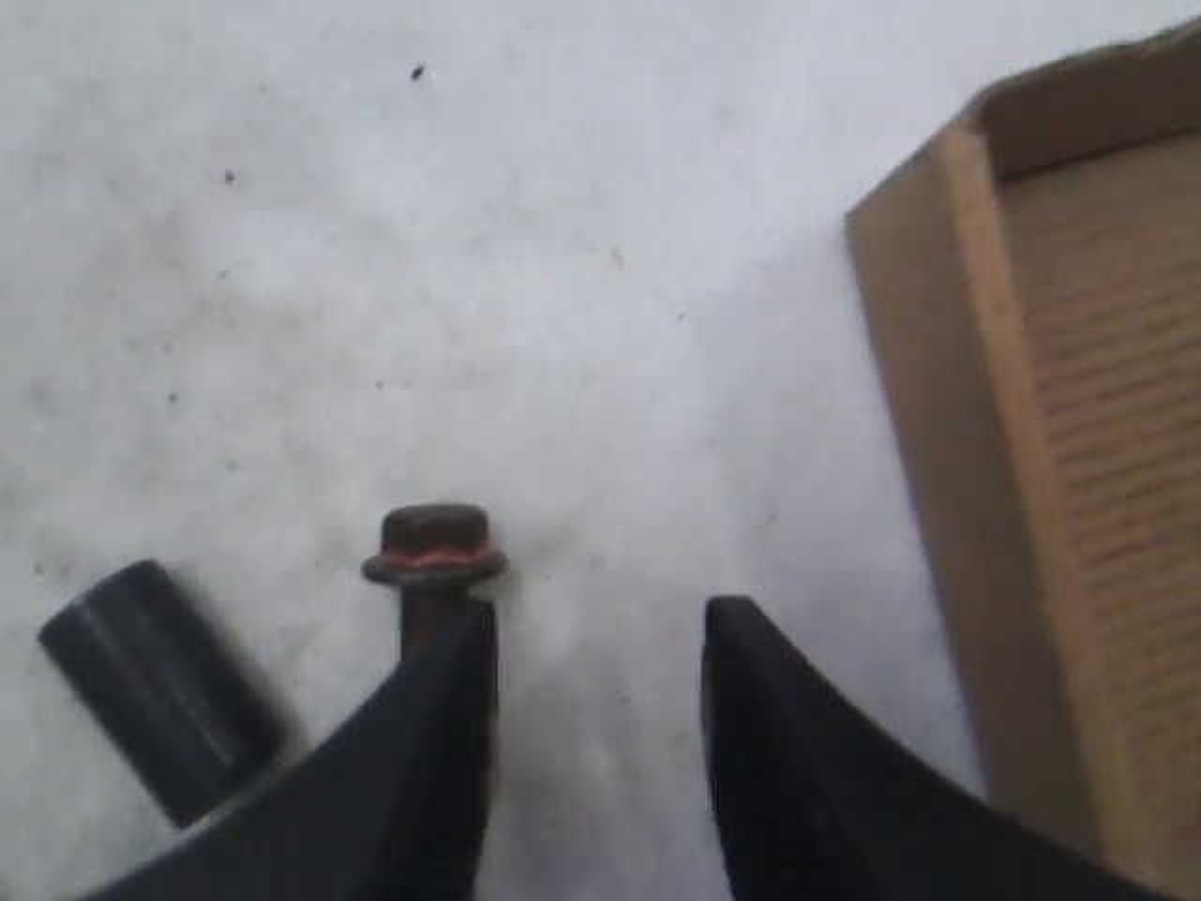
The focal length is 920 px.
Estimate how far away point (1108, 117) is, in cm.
13.8
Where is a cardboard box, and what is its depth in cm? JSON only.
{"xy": [939, 430], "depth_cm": 13.1}
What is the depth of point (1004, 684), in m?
0.131
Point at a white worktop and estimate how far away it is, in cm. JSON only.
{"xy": [471, 226], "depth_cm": 14.7}
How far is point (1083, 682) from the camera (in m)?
0.112
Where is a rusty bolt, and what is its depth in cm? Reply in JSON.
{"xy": [436, 547], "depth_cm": 13.0}
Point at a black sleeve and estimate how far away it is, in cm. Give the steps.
Pixel: (162, 686)
Opposite edges: (91, 589), (239, 788)
Size in the image = sqrt((239 - 91)^2 + (788 - 589)^2) = 248 px
Real size ≈ 3.4 cm
Distance = focal length * real size / size in the image = 920 * 3.4 / 248 = 12.6 cm
